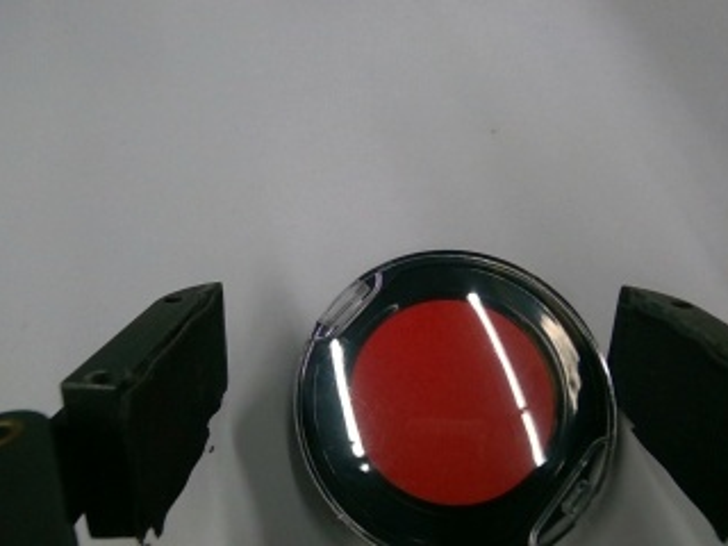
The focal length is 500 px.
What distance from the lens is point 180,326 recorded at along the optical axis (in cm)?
7.5

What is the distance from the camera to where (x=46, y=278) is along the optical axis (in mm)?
125

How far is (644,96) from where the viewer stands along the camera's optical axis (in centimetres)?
13.2

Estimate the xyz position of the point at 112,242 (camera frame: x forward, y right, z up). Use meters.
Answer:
(0.128, -0.065, 0.008)

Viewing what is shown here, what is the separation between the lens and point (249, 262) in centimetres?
12.2

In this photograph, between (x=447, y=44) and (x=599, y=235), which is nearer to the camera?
(x=599, y=235)

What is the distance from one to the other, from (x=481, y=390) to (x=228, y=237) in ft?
0.234

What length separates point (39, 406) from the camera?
111mm

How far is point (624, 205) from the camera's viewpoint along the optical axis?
0.391 feet

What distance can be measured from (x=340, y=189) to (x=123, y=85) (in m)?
0.079

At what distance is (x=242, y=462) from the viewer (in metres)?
0.103

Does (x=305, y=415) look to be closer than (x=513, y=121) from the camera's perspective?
Yes

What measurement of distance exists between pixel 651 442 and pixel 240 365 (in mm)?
82

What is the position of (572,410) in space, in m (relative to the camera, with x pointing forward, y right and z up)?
(0.096, 0.041, -0.027)

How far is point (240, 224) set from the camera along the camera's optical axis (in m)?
0.126

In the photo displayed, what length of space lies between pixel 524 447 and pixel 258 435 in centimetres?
5.4

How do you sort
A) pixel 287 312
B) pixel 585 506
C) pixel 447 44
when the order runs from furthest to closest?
1. pixel 447 44
2. pixel 287 312
3. pixel 585 506

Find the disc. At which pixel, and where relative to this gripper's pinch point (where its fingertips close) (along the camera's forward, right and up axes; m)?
(456, 394), offset (-0.013, 0.009, -0.016)
